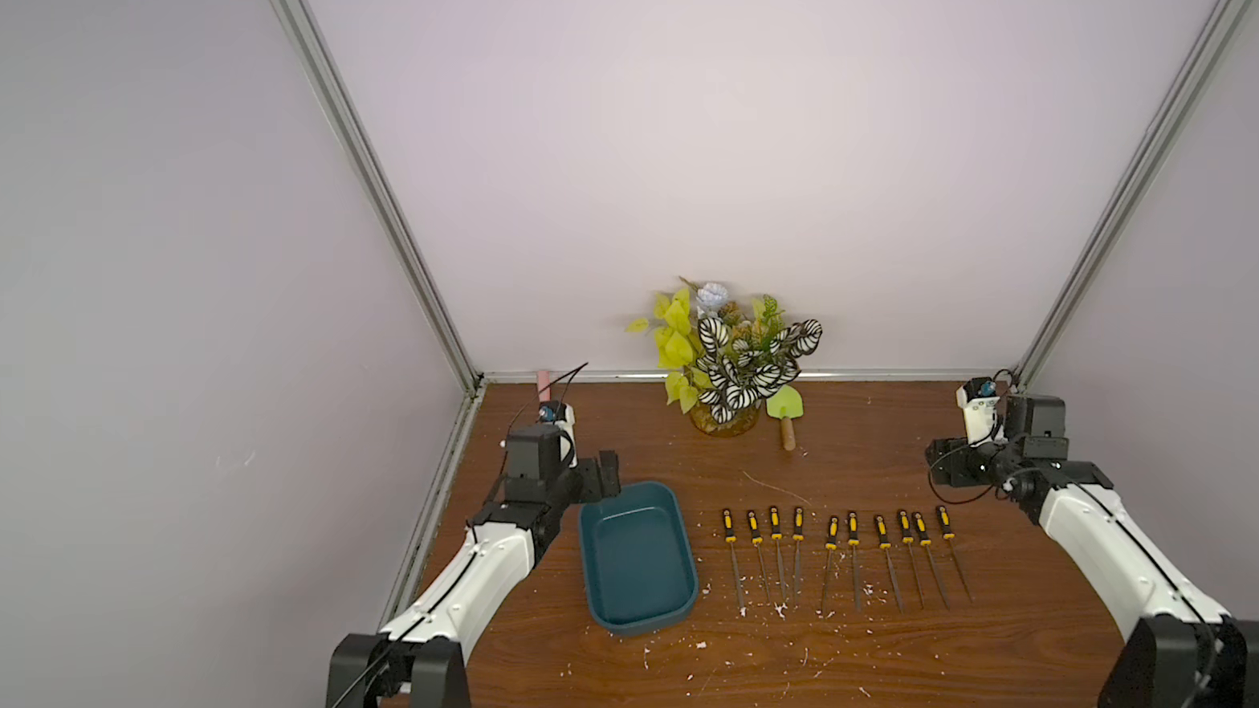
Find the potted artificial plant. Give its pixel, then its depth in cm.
(720, 360), 90.1 cm
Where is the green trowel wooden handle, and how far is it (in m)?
(788, 406), 1.193 m
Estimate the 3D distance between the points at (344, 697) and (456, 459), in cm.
76.7
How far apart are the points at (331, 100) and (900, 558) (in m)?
1.099
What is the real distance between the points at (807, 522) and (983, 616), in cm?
30.8
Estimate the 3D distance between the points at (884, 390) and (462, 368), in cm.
89.4
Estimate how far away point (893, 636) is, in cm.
89.0
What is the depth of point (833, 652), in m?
0.873
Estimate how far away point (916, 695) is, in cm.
83.5
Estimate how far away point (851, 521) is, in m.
0.998
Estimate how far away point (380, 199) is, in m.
0.934
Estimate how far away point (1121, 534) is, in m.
0.531
